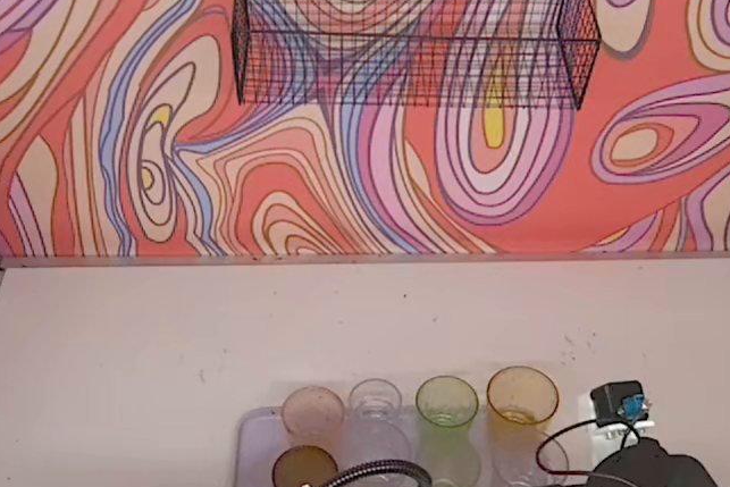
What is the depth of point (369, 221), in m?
1.23
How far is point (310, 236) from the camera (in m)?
1.25
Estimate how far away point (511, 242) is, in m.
1.25
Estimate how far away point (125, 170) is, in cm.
115.2
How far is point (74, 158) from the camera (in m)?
1.14
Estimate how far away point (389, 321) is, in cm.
115.4
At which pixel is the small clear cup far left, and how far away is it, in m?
(375, 404), 1.030 m
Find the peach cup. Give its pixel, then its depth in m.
(313, 414), 1.013 m
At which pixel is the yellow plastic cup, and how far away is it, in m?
(518, 395), 1.025 m
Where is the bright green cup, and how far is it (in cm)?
(446, 404), 103.6 cm
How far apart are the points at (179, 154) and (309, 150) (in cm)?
17.7
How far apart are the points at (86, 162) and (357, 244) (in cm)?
40.2
